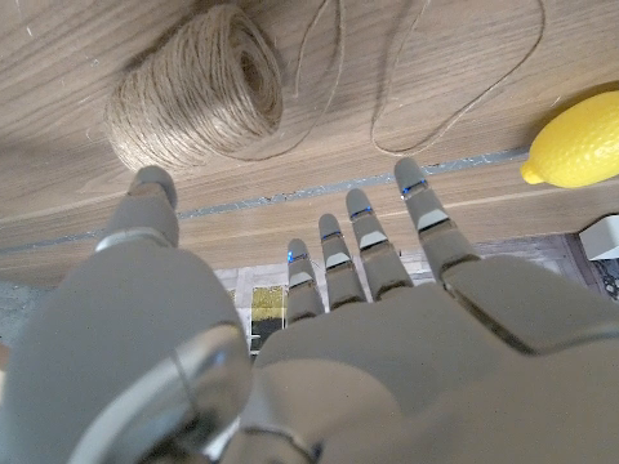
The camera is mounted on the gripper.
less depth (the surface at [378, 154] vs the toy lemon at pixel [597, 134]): toy lemon at pixel [597, 134]
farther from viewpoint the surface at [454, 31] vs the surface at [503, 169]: surface at [503, 169]
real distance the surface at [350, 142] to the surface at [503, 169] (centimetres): 18.3
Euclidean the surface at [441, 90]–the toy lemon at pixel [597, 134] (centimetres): 11.3
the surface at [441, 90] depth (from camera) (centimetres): 23.3
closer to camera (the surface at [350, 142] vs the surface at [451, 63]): surface at [451, 63]
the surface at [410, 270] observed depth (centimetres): 56.3
